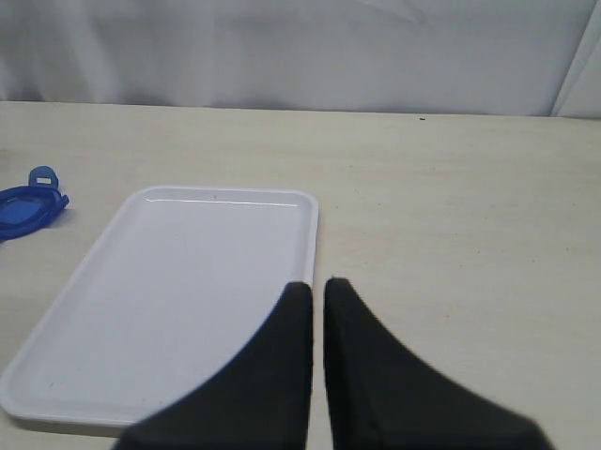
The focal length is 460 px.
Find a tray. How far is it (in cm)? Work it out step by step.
Position in the image: (191, 266)
Edge pixels: (30, 419), (273, 190)
Apparent size = sqrt((273 - 30)**2 + (419 - 190)**2) = 334 px
Actual size ~ 29.1 cm
Depth = focal length * actual size / apparent size = 460 * 29.1 / 334 = 40.1 cm
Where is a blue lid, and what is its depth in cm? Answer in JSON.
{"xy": [30, 206], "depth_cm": 49.1}
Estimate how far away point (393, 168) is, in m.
0.567
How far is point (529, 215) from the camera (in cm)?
48.3
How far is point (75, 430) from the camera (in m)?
0.295
